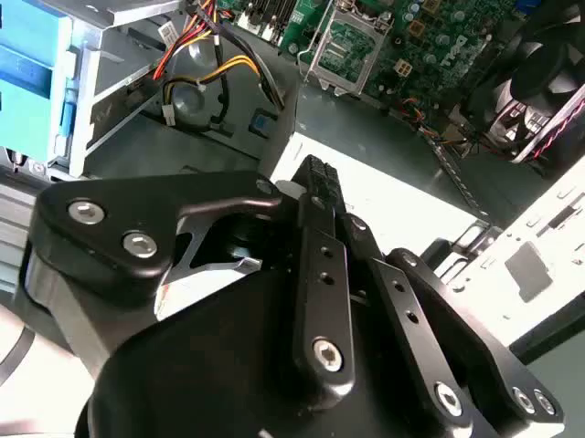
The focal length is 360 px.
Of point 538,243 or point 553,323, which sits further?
point 553,323

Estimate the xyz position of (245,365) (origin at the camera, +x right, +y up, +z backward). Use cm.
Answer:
(-0.8, -2.7, -6.5)

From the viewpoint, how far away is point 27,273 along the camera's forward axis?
7.8 cm

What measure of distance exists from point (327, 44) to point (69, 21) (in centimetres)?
18.9

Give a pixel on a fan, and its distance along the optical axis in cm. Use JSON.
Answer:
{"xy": [547, 81], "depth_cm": 20.4}

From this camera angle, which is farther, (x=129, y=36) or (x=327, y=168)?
(x=129, y=36)

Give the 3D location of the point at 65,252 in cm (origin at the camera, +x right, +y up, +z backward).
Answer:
(-4.3, -0.7, -6.9)

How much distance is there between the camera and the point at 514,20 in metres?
0.281

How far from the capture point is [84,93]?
186 mm

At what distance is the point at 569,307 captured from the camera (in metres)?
1.637

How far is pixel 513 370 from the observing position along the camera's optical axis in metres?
0.091

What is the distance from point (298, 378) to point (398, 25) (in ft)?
0.990

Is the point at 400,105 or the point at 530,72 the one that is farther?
the point at 400,105

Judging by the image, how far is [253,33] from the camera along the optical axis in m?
0.298

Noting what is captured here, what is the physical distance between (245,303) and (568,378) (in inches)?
87.70

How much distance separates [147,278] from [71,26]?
16.3 centimetres

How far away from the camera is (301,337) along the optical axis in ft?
0.219

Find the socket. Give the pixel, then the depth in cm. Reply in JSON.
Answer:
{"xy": [346, 46], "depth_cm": 29.9}

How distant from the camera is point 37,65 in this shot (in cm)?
17.6
